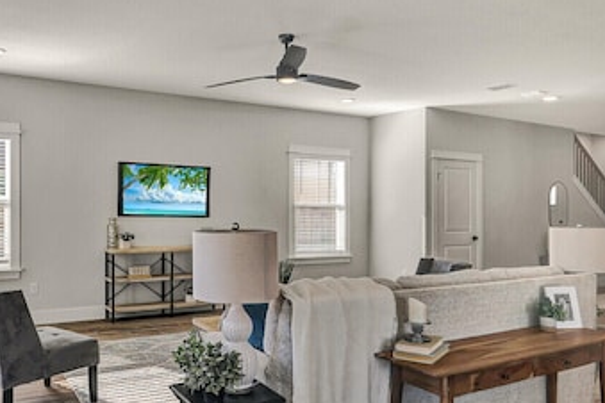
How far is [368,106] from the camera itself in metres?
7.59

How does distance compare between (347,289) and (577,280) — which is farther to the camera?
(577,280)

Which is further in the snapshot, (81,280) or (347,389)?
(81,280)

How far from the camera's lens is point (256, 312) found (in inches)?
118

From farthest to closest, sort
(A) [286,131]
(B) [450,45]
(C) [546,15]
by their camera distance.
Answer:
(A) [286,131] → (B) [450,45] → (C) [546,15]

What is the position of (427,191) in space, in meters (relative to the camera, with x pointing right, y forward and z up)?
(1.66, 7.62, 0.13)

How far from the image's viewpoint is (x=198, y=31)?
4.36 metres

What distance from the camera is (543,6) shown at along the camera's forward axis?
12.4ft

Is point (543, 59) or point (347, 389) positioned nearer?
point (347, 389)

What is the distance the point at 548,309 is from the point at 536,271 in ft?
0.82

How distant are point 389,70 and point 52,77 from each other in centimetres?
357

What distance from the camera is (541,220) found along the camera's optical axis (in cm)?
893

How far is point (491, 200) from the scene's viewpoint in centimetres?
834

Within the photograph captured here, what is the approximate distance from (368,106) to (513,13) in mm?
3696

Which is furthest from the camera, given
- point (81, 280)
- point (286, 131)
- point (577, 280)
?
point (286, 131)

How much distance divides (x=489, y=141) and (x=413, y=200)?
1.57 meters

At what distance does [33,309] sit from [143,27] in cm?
353

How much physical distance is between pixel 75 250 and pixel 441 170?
15.7 ft

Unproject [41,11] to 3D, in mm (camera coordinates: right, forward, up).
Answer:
(-1821, 3922, 1327)

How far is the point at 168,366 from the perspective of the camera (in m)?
4.61

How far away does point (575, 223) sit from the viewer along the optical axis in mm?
9476

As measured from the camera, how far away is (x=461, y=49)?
4862 millimetres

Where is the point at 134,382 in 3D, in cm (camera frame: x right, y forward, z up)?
(-125, 420, -134)
